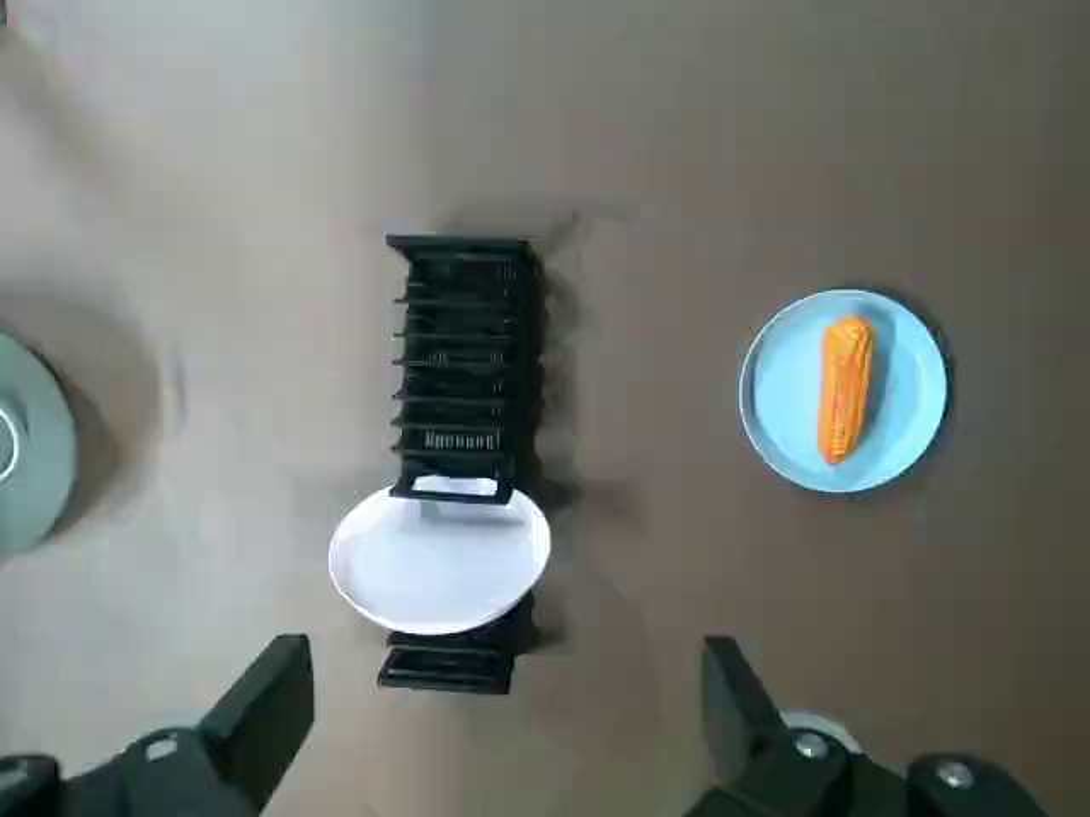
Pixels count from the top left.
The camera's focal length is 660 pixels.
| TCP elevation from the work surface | 19 inches |
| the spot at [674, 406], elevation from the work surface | 0 inches |
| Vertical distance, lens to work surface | 25 inches |
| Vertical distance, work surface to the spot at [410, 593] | 5 inches |
